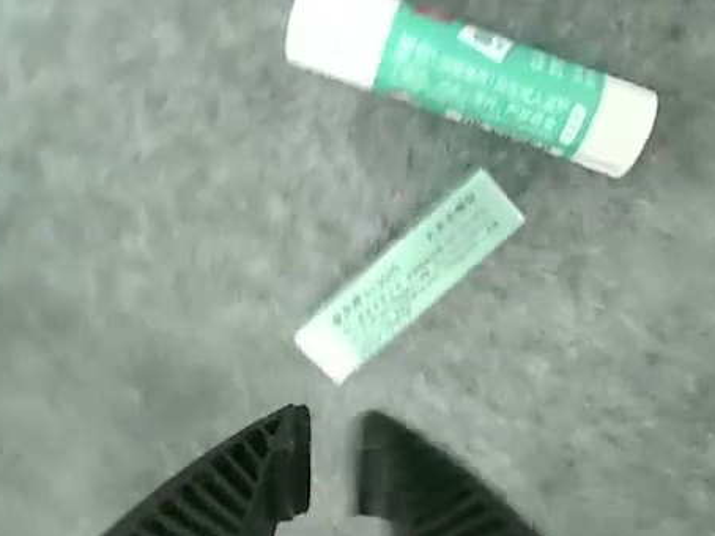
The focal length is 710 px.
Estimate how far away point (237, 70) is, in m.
0.173
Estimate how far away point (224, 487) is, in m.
0.107
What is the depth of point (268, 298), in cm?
18.4
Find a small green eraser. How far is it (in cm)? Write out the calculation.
Position in the image: (408, 278)
Edge pixels: (312, 361), (504, 193)
Size in pixels = √((504 - 312)² + (361 - 193)²) = 255 px
True size ≈ 6.1 cm
Distance = focal length · true size / size in pixels = 710 · 6.1 / 255 = 17.0 cm
